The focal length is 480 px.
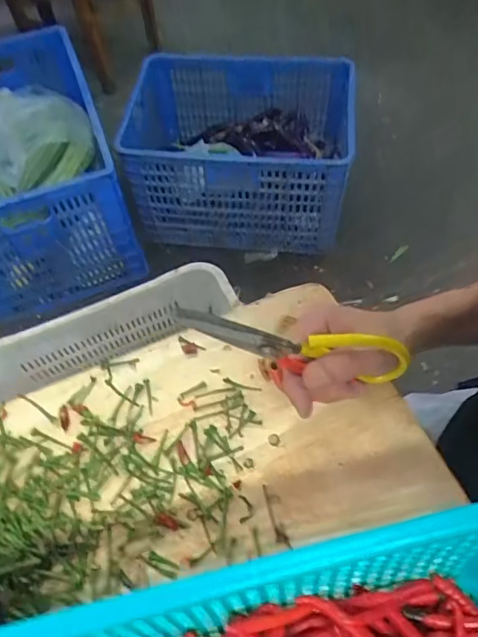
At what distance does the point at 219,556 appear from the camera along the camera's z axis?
0.37 metres

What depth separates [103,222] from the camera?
1230 mm

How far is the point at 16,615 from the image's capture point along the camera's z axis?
1.145ft

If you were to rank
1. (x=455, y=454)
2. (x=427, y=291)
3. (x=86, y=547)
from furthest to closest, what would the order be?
1. (x=427, y=291)
2. (x=455, y=454)
3. (x=86, y=547)

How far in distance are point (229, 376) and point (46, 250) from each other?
3.081ft

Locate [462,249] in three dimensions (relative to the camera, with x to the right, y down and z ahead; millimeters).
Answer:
(881, -273, 1892)

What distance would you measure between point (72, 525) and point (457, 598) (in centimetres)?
28.8

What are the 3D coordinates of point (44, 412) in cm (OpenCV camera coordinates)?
(-17.6, 8.5, 43.4)

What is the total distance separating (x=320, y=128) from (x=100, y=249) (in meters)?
0.75

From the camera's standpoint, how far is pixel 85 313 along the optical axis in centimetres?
104.5

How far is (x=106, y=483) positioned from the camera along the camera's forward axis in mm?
399

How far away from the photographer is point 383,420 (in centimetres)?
41.4

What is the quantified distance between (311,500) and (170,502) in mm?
114

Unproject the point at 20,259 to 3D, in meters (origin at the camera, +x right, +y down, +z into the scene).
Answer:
(-0.551, -0.150, 1.207)

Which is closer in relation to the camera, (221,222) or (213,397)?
(213,397)

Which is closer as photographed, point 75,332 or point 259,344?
point 259,344

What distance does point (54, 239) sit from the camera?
3.943ft

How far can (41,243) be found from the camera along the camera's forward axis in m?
1.19

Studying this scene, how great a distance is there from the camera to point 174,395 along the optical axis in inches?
17.17

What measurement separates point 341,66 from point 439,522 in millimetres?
1386

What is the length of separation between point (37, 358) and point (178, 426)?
2.500ft

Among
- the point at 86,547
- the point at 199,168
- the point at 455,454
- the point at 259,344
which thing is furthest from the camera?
the point at 199,168

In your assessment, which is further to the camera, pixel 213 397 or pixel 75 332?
pixel 75 332
